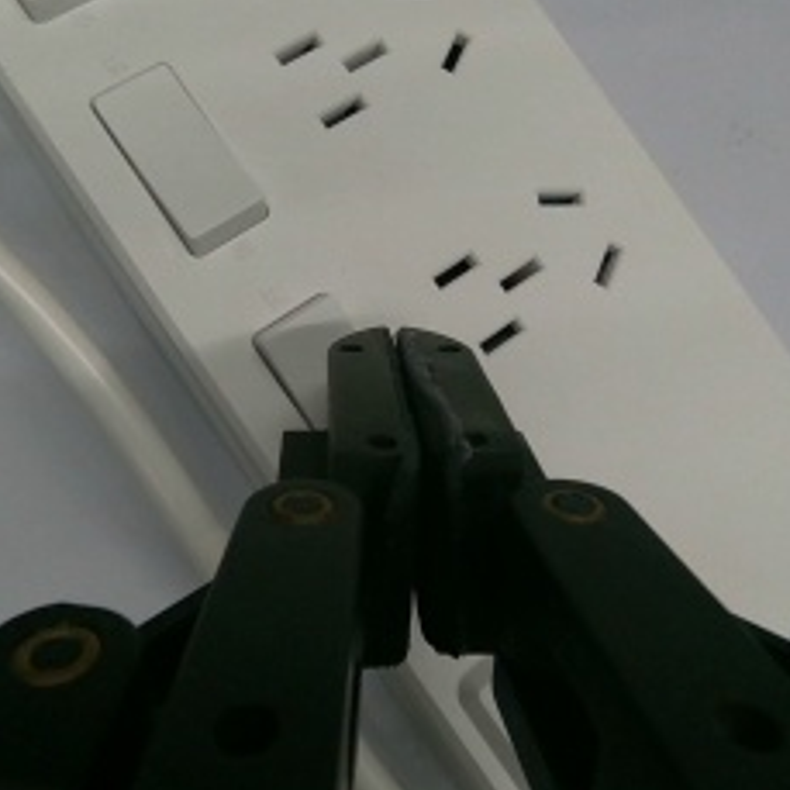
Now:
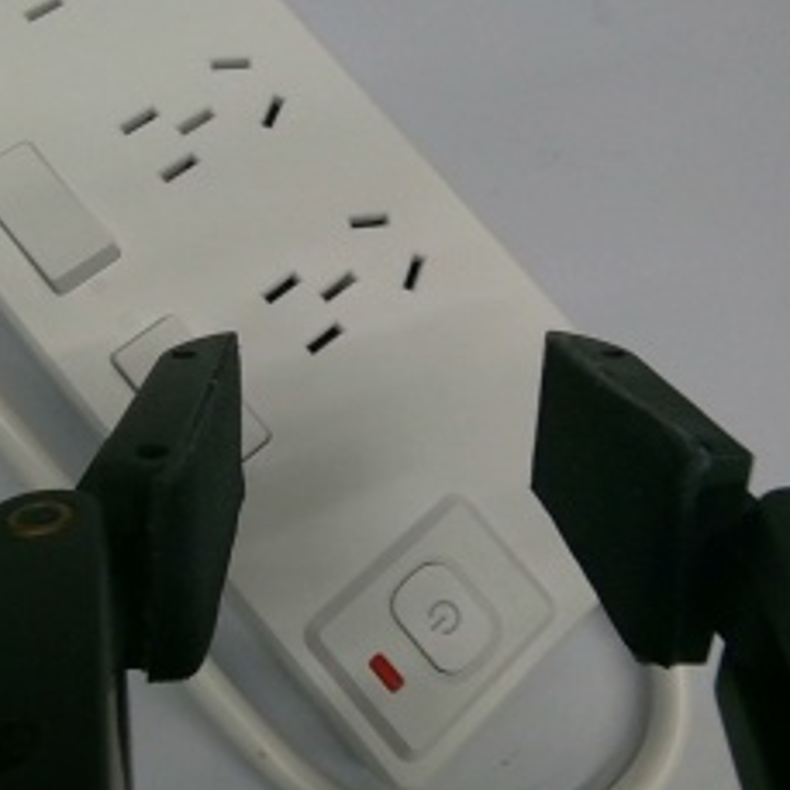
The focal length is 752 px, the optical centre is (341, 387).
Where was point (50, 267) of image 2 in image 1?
[187, 222]
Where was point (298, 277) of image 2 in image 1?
[474, 259]
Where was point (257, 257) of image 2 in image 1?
[428, 230]
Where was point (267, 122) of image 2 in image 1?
[448, 65]
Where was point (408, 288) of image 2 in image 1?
[601, 283]
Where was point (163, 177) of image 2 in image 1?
[324, 122]
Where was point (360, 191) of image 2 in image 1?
[552, 161]
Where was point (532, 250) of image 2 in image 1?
[717, 244]
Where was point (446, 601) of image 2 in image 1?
hidden
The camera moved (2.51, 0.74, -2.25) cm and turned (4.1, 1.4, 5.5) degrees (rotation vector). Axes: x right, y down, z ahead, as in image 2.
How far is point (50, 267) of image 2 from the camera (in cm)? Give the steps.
Same point in image 1: (187, 222)
Lens distortion: small
With the camera's turn undone = (187, 222) rotated by (-4.1, -1.4, -5.5) degrees = (157, 293)
Shift in x = 157 − 50 = 107 px
Pixels from centre = 157 − 341 = -184 px
Depth = (focal length × move right − pixels from centre × move ahead) / shift = (752 × 2.51 − (-184) × (-2.25)) / 107 = (1887.52 − 414) / 107 = 1473.52 / 107 = 13.8 cm
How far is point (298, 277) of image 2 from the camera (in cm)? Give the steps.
Same point in image 1: (474, 259)
Lens distortion: small
With the camera's turn undone = (474, 259) rotated by (-4.1, -1.4, -5.5) degrees = (444, 303)
Shift in x = 444 − 298 = 146 px
Pixels from centre = 444 − 341 = 103 px
Depth = (focal length × move right − pixels from centre × move ahead) / shift = (752 × 2.51 − 103 × (-2.25)) / 146 = (1887.52 − (-231.75)) / 146 = 2119.27 / 146 = 14.5 cm
